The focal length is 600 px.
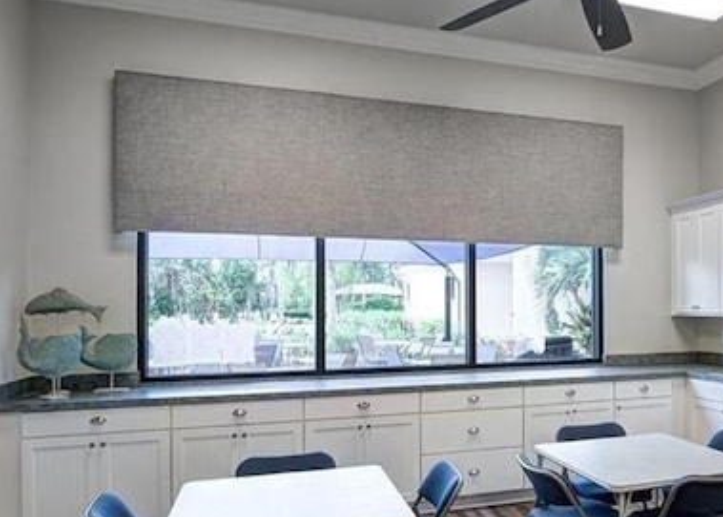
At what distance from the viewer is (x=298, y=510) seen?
85.7 inches

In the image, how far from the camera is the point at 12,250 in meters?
3.77

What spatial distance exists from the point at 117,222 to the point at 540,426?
3130 mm

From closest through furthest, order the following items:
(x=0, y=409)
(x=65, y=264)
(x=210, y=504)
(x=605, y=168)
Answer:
(x=210, y=504), (x=0, y=409), (x=65, y=264), (x=605, y=168)

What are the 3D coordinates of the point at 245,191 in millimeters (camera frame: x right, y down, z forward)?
(-750, -431, 4178)

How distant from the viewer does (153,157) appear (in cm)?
410

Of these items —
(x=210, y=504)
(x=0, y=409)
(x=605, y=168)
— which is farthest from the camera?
(x=605, y=168)

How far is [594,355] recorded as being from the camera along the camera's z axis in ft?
16.1

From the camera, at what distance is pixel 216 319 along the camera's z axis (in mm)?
4314

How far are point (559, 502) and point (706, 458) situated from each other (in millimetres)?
734

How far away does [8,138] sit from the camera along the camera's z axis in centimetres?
375

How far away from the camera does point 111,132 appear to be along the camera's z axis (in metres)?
4.14

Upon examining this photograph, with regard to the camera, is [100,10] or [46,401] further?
[100,10]

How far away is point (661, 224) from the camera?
4.95 metres

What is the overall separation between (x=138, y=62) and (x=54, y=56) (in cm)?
47

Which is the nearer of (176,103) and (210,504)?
(210,504)

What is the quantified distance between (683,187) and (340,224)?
3.08 meters

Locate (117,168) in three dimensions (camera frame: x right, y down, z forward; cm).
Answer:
(-151, -55, 408)

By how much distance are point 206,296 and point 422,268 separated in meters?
1.59

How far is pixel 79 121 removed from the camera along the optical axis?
4124 mm

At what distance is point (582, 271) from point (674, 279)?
0.80m

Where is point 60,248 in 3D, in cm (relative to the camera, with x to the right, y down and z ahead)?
(-185, -4, 406)

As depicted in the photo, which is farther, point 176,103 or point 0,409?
point 176,103
